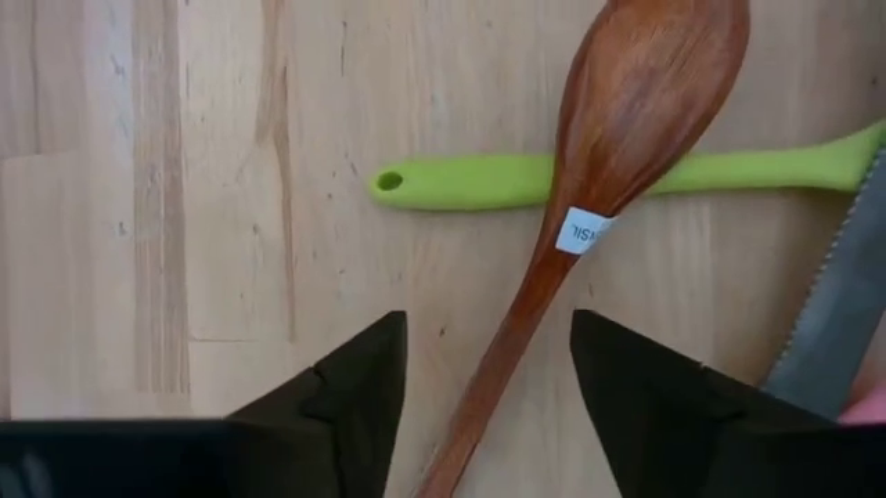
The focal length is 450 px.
Question: For alignment with the serrated knife blade at pixel x=831, y=305, is a left correction of the hand required?
Answer: no

Question: For alignment with the wooden spoon at pixel x=644, y=97, is a left correction of the hand required?
Answer: no

Question: Are my fingertips within 0.9 inches of the green utensil at pixel x=471, y=181?
Answer: no

Question: How far is the wooden spoon at pixel x=644, y=97 from the tool's pointing line, up or down, in the wrist camera image? Give it in inches. Count up as positive.
Answer: +2.1

